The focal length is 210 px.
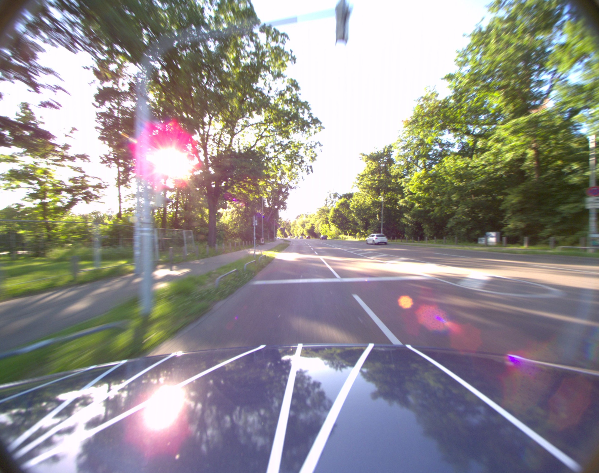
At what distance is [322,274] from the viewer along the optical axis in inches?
353

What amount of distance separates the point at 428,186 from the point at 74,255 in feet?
118

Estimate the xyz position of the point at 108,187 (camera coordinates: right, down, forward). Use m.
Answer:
(-19.03, -5.11, 20.88)

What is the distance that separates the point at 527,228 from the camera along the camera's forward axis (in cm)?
1826

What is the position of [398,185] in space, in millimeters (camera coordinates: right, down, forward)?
(23510, -12788, 50789)

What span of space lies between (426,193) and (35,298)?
126 feet

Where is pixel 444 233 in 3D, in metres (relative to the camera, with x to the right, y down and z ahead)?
(21.30, -0.81, 31.03)

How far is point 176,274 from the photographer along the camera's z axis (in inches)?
356

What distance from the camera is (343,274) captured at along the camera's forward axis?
8771 mm

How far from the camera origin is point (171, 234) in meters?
23.2

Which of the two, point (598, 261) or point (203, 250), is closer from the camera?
point (598, 261)

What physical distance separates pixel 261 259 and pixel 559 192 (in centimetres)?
2175

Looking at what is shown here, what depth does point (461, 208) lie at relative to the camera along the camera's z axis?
73.4 ft

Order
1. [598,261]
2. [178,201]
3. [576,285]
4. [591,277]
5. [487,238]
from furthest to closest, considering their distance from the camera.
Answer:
1. [178,201]
2. [487,238]
3. [598,261]
4. [591,277]
5. [576,285]

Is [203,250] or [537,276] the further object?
[203,250]

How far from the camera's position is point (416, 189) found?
31.0 metres

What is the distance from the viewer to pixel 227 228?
31518mm

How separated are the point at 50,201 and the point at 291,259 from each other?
22847mm

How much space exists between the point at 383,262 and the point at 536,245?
17.0 meters

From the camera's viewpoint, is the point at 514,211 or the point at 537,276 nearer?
the point at 537,276

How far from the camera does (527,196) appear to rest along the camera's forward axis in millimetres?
16855

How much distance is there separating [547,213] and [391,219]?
2675cm

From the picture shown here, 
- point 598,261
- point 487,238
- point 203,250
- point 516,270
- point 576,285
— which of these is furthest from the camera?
point 487,238
